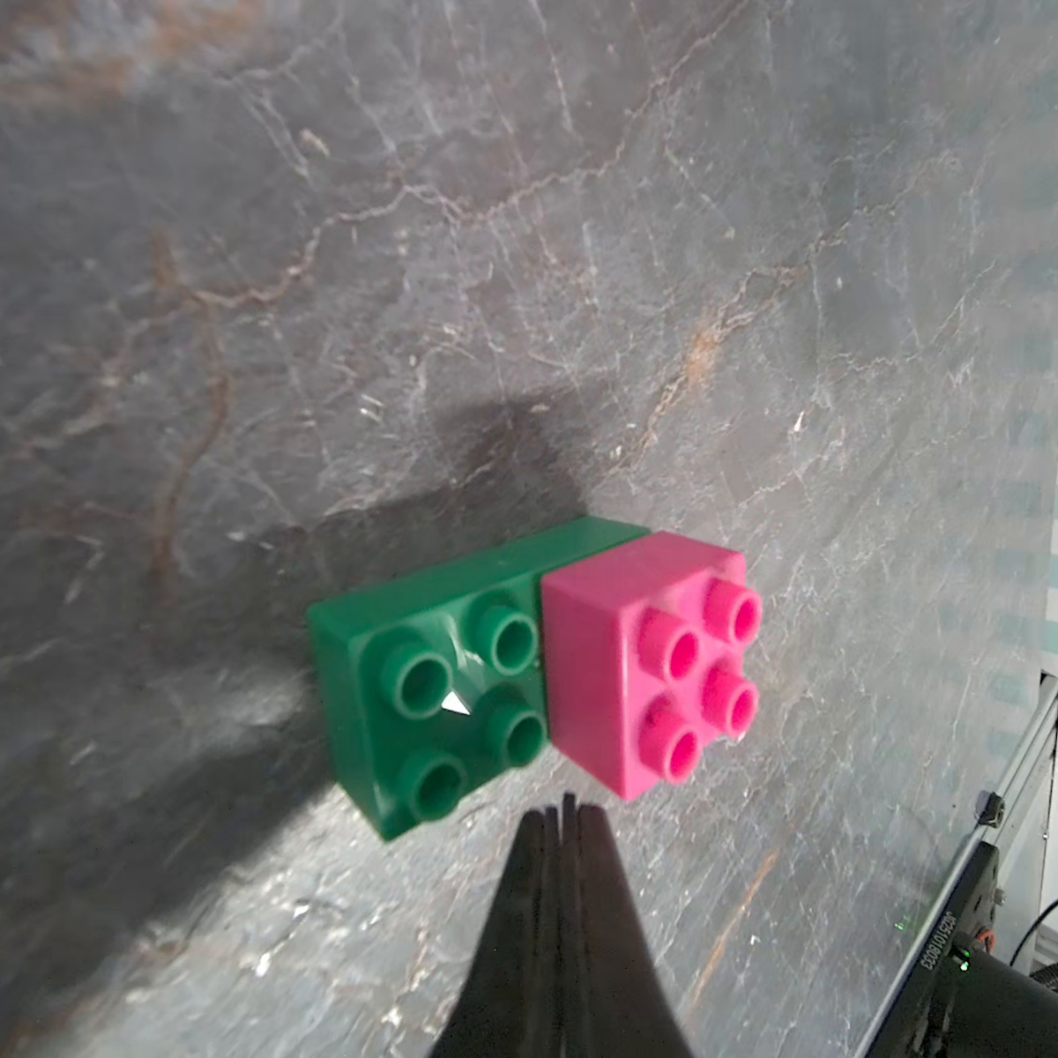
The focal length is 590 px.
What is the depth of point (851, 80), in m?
0.185
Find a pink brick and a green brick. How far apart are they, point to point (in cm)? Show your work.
Pink brick: pixel (653, 611), depth ~ 9.0 cm
Green brick: pixel (435, 633), depth ~ 8.9 cm
Difference across the image ~ 3.3 cm
Depth difference = 9.0 - 8.9 = 0.1 cm
Straight-line distance = sqrt(difference across the image**2 + depth difference**2) = sqrt(3.3**2 + 0.1**2) = 3.3 cm
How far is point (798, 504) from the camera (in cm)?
19.5
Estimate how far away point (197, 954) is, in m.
0.091
